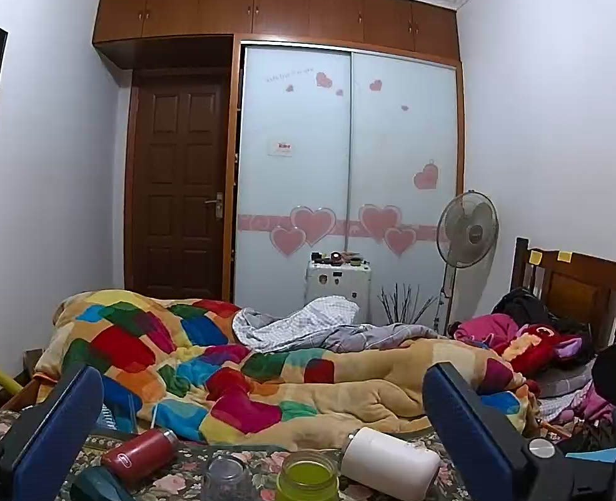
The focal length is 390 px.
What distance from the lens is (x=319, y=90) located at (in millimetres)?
2344

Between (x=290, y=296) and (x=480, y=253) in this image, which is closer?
(x=480, y=253)

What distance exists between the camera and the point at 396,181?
2461 millimetres

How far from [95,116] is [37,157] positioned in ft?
2.81

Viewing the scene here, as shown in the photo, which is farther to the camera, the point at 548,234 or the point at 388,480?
the point at 548,234

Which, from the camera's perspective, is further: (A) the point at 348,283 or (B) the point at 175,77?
(B) the point at 175,77

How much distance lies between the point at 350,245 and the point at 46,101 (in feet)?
6.74

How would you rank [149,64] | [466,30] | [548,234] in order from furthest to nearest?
1. [149,64]
2. [466,30]
3. [548,234]

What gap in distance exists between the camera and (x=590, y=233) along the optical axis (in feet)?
4.25

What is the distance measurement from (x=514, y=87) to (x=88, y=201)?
111.23 inches

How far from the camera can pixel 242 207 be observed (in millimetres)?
2402

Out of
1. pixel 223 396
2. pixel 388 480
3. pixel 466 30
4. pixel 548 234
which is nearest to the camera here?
pixel 388 480

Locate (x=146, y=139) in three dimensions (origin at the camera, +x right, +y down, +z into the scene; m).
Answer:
(-1.293, -0.913, 2.842)

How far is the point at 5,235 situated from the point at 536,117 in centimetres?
267.9

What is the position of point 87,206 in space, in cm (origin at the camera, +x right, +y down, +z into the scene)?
(-153.5, -32.2, 237.3)

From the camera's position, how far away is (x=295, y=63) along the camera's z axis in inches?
90.77

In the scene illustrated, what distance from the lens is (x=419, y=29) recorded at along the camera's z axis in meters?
2.31

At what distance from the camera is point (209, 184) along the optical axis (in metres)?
2.94

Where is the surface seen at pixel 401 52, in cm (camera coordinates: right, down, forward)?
(67.0, -133.9, 232.2)

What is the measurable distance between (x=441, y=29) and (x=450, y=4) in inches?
9.84

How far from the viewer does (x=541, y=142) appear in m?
1.62

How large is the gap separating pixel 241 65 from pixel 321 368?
2013 mm

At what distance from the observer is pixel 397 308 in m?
2.52
